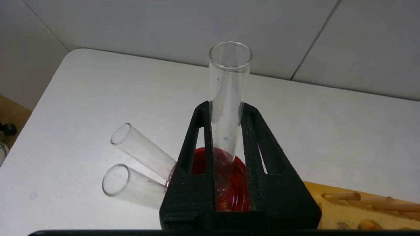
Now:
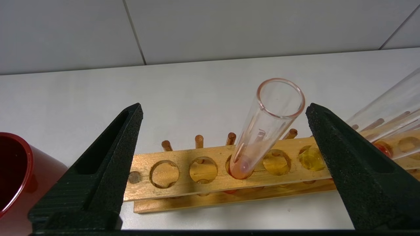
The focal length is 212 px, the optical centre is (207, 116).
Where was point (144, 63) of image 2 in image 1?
[290, 78]
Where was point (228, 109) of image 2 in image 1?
[375, 152]
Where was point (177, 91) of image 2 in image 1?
[324, 118]
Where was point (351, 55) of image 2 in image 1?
out of view
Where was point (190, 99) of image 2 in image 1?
[337, 131]
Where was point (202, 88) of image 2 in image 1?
[349, 122]
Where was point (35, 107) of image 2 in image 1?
[192, 100]
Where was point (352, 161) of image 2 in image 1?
on the gripper
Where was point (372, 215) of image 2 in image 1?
on the gripper
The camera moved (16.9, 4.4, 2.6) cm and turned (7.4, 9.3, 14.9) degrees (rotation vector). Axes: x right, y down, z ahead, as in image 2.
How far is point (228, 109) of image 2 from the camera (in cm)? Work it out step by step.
In image 1: (375, 152)
Lens distortion: small
Corrected for the turn = (375, 152) rotated by (-7.4, -9.3, -14.9) degrees = (334, 138)
Shift in x = 334 - 228 = 106 px
Pixels from centre = 334 - 207 = 127 px
Depth = (focal length × move right - pixels from centre × move ahead) / shift = (212 × 16.9 - 127 × 2.6) / 106 = (3582.8 - 330.2) / 106 = 3252.6 / 106 = 30.7 cm
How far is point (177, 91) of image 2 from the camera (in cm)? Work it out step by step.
In image 1: (324, 118)
Lens distortion: small
Corrected for the turn = (324, 118) rotated by (-7.4, -9.3, -14.9) degrees = (283, 120)
Shift in x = 283 - 177 = 106 px
Pixels from centre = 283 - 207 = 76 px
Depth = (focal length × move right - pixels from centre × move ahead) / shift = (212 × 16.9 - 76 × 2.6) / 106 = (3582.8 - 197.6) / 106 = 3385.2 / 106 = 31.9 cm
